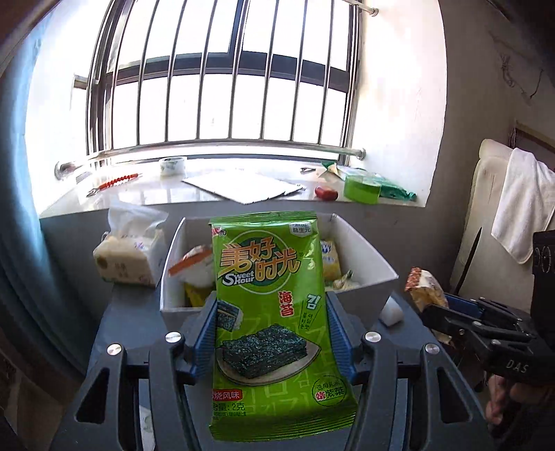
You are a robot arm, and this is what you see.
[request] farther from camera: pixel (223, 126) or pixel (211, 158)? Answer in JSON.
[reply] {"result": "pixel (211, 158)"}
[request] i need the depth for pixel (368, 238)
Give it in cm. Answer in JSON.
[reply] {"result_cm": 58.5}
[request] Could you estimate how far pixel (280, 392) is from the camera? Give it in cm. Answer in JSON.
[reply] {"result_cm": 8.3}
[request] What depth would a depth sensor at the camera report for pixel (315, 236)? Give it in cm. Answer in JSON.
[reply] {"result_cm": 12.7}
